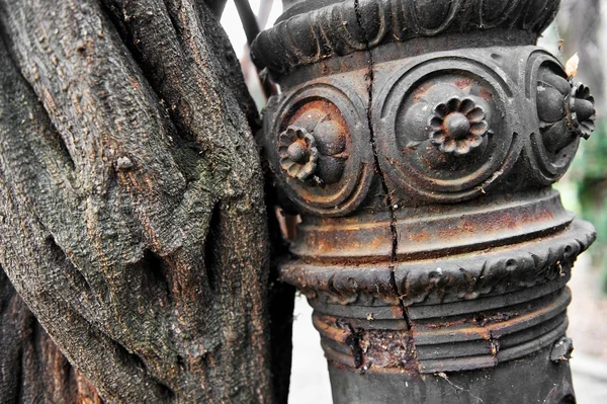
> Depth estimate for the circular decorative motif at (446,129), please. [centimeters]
approx. 57.1 cm
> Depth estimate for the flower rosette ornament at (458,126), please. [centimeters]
approx. 56.3 cm
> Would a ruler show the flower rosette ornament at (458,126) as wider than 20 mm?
yes
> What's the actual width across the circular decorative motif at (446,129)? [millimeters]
approx. 110 mm
